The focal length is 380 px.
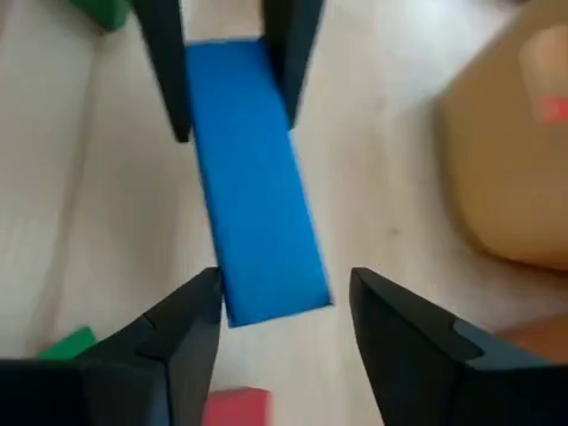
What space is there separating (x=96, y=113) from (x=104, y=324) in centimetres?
10.4

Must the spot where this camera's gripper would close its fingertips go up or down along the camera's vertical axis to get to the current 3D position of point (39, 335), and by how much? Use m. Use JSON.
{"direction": "down", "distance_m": 0.030}

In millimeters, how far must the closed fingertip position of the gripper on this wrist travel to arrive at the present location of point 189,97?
63

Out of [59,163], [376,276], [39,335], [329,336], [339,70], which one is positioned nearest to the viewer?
[376,276]

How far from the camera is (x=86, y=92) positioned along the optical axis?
0.19 m

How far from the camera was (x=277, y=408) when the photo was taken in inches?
7.05

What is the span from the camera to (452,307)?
25.2cm

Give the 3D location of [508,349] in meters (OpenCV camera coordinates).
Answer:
(0.036, 0.022, 0.065)

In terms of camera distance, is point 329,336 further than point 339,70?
No

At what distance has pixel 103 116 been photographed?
0.616 ft

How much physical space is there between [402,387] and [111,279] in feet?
0.43

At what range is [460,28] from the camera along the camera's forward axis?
38.1 centimetres

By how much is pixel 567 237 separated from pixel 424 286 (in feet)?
0.27

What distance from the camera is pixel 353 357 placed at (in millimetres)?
207

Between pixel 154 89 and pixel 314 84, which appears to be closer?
pixel 154 89

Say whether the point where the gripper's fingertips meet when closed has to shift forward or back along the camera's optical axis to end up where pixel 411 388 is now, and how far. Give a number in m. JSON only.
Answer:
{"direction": "back", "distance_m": 0.035}

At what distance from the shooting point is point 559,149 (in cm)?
21.6

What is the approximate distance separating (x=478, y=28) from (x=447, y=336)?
42.1cm

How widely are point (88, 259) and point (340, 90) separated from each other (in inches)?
7.83

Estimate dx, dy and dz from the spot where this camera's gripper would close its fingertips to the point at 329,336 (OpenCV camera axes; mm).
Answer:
(22, 46, 95)

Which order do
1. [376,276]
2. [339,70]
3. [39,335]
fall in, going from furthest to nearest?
[339,70], [39,335], [376,276]

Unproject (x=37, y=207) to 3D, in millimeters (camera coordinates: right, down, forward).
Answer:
(-108, -2, 159)

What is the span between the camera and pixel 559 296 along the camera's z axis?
1.003ft

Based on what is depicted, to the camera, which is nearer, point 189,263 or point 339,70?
point 189,263

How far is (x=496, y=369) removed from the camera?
5.6 cm

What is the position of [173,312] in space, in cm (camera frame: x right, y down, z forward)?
(-2.2, 2.0, 7.4)

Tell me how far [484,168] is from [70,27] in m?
0.26
